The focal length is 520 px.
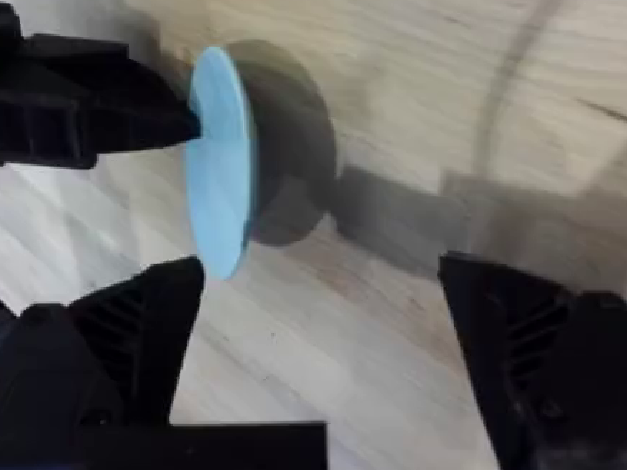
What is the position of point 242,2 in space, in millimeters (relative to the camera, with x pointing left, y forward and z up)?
(35, 253, 113)

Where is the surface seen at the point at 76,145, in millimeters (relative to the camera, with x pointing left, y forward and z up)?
(113, 250, 43)

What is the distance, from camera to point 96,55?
0.288 metres

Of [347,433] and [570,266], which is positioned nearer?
[570,266]

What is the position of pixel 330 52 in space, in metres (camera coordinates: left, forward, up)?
(-0.008, 0.232, 0.082)

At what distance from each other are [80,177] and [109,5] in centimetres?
15.0

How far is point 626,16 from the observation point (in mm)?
161

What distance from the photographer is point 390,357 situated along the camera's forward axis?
0.904ft

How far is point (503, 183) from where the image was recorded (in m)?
0.204

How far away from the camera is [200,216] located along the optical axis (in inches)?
11.60

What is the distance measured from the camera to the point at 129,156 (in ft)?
1.184

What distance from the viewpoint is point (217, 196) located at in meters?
0.271

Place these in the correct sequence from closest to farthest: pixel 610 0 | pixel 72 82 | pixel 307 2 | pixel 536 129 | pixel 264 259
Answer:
pixel 610 0 → pixel 536 129 → pixel 307 2 → pixel 72 82 → pixel 264 259

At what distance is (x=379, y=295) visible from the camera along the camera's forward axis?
26.5 cm

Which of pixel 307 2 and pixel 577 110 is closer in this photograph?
pixel 577 110

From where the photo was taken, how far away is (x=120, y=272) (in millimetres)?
428

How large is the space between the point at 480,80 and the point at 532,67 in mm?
19

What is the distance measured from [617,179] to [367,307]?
0.134m

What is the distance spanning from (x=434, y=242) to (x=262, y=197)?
10.5 cm

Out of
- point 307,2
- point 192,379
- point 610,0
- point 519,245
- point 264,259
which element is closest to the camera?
point 610,0

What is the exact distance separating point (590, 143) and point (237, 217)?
14.5 cm

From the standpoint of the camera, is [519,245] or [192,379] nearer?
[519,245]

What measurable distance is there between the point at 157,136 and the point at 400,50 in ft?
0.439
